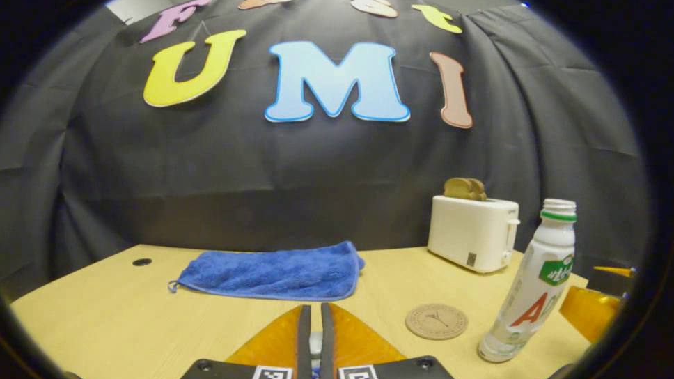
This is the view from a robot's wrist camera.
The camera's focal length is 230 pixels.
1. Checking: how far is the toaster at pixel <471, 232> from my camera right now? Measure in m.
0.437 metres
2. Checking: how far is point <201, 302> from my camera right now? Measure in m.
0.287 metres
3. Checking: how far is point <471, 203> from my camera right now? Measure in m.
0.448 metres
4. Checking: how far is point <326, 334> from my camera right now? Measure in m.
0.088 metres
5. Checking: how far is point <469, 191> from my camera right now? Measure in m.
0.479 metres
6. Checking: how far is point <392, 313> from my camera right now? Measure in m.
0.291 metres
